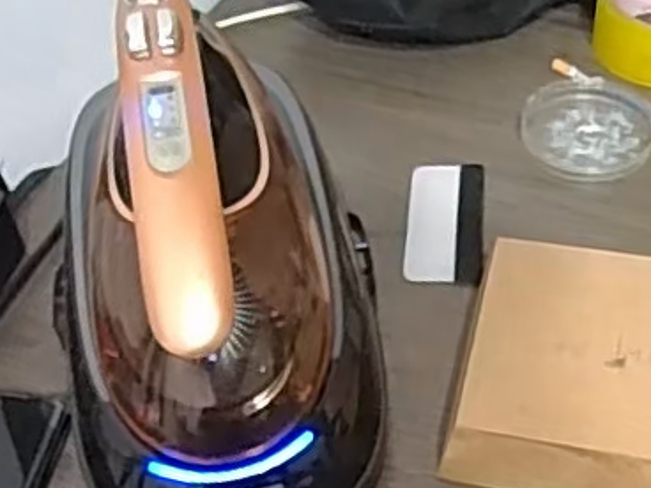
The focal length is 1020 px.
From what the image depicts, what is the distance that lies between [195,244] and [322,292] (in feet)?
0.31

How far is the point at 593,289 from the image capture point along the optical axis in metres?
0.53

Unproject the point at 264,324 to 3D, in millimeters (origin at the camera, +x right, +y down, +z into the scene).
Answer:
(-28, 37, 467)

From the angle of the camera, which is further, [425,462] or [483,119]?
[483,119]

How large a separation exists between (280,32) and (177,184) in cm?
39.1

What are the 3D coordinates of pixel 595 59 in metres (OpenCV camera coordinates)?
(0.190, -0.130, 0.715)

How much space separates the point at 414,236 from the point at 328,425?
170 millimetres

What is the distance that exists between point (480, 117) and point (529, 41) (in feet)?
0.31

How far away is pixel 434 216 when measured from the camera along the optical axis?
0.62m

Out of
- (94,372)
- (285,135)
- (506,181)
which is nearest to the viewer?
(94,372)

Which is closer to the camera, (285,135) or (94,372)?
(94,372)

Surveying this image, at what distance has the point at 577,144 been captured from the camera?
654mm

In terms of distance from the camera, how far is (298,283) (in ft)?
1.55

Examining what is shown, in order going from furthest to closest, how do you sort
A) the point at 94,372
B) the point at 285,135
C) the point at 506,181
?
the point at 506,181 → the point at 285,135 → the point at 94,372

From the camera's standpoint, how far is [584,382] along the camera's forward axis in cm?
48.8

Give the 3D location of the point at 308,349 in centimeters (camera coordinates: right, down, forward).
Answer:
(-0.8, 4.9, 47.5)

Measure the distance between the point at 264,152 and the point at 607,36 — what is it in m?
0.33

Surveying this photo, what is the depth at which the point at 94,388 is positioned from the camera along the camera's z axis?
48.6 centimetres

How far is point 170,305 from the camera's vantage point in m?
0.40

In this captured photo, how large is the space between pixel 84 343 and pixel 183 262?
4.54 inches

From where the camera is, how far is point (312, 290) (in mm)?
477

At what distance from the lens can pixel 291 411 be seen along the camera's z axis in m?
0.47
